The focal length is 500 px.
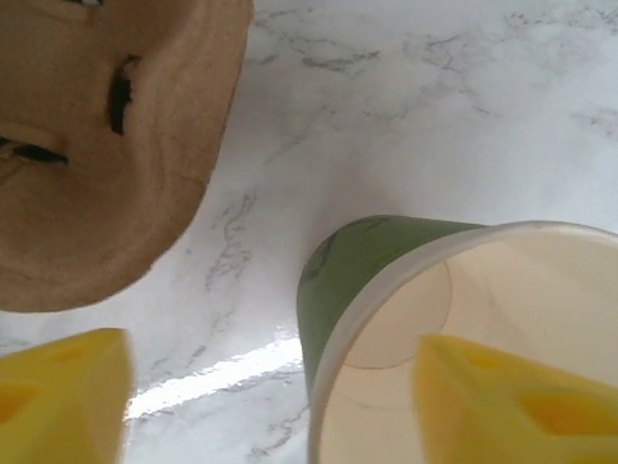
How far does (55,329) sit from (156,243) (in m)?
0.112

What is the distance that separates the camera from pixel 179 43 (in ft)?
0.329

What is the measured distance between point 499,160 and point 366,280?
0.409ft

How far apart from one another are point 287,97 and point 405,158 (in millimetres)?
53

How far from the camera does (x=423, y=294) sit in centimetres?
19.8

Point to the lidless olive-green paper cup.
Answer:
(503, 319)

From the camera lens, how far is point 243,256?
7.76 inches

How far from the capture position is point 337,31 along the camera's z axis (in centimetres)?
18.8

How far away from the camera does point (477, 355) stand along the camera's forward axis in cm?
8.5

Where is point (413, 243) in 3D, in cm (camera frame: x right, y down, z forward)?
(2.2, 0.2, 10.9)

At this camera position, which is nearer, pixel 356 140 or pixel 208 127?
pixel 208 127

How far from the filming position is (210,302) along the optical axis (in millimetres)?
198

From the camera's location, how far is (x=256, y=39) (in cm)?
18.4

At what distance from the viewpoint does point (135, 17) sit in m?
0.129

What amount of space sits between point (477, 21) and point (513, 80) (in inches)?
1.08

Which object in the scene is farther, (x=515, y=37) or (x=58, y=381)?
(x=515, y=37)

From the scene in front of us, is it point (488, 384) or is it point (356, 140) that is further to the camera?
point (356, 140)

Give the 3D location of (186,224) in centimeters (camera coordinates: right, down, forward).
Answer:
(-2.7, -0.2, 10.9)
